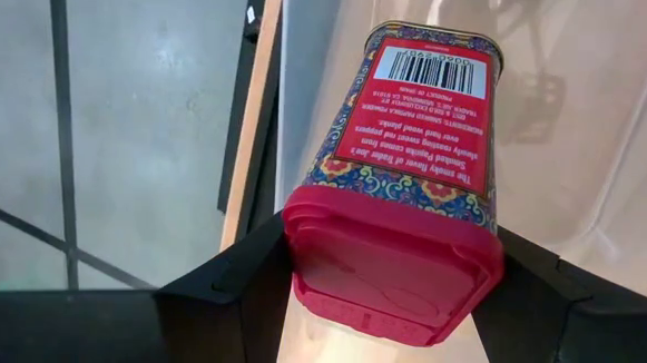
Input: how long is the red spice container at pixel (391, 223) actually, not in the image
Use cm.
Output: 10
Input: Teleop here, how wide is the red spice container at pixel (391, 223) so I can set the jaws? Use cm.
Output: 4
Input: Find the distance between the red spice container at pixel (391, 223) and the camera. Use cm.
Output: 7
